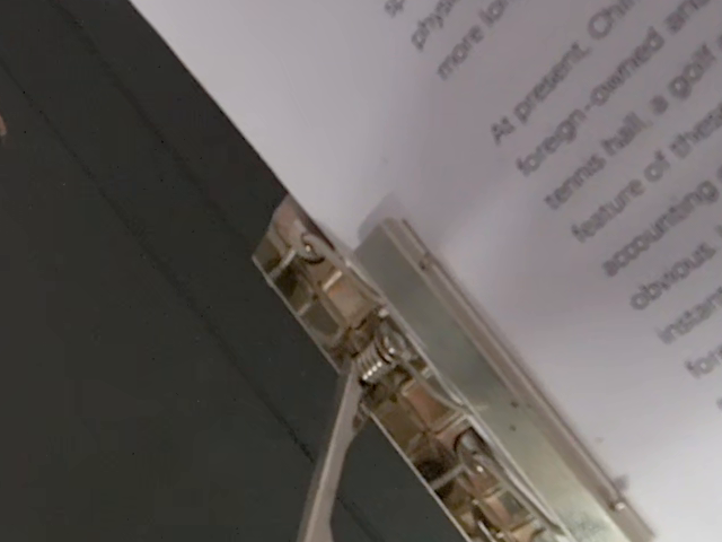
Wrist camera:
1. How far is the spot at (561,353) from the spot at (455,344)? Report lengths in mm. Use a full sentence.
The actual distance between the spot at (561,353) and the spot at (455,344) is close to 17 mm.
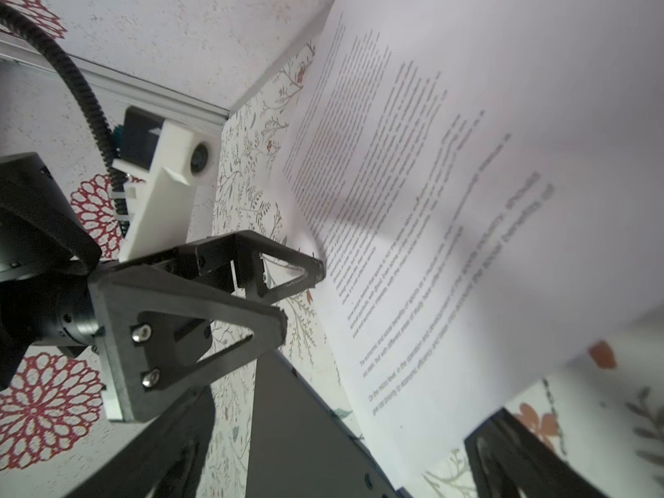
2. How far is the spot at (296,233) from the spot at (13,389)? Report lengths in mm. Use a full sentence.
The actual distance between the spot at (296,233) and the spot at (13,389) is close to 666 mm.
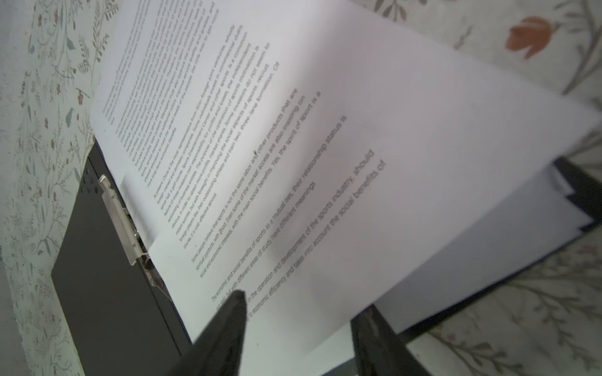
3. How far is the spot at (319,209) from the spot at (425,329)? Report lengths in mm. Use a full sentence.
The actual distance between the spot at (319,209) and the spot at (425,329) is close to 67 mm.
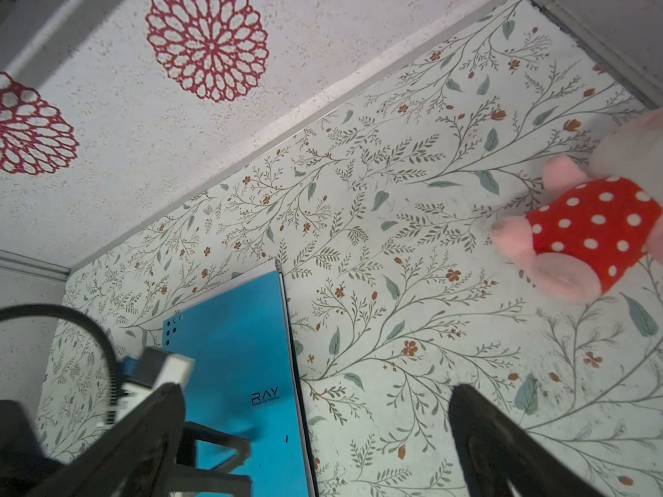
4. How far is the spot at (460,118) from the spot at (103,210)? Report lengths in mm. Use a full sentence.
The actual distance between the spot at (460,118) and the spot at (103,210) is close to 746 mm.
